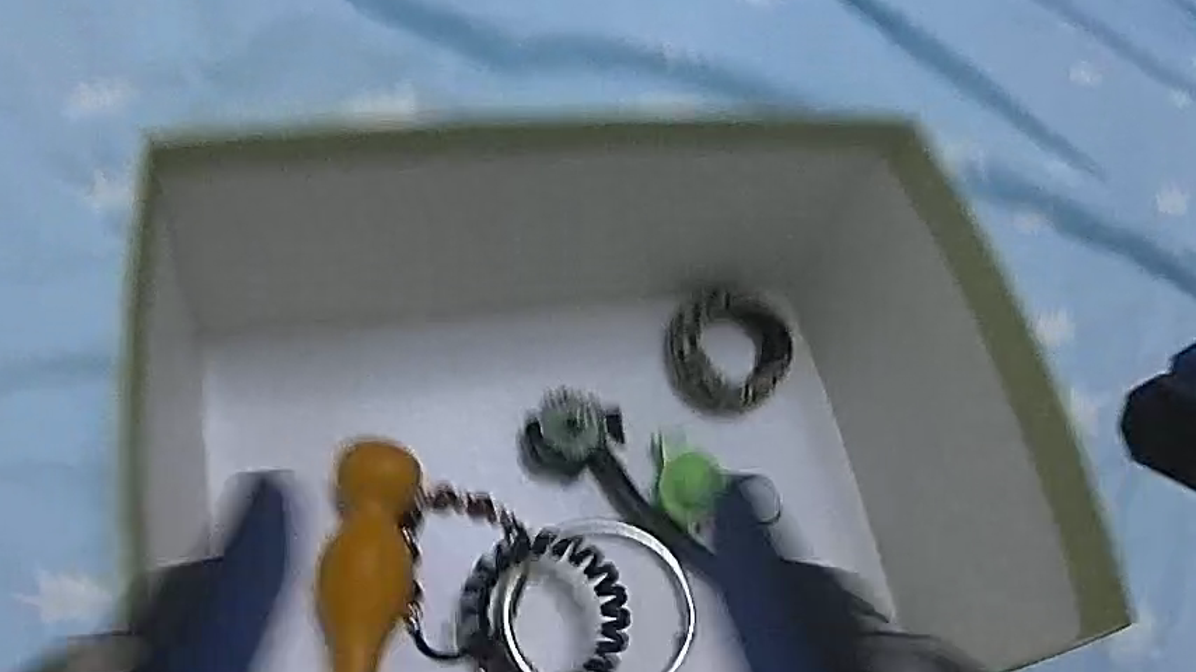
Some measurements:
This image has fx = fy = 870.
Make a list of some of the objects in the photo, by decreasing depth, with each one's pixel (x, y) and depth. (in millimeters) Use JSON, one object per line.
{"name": "dark braided bracelet", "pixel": [693, 377], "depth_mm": 316}
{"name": "green round trinket", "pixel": [689, 482], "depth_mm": 292}

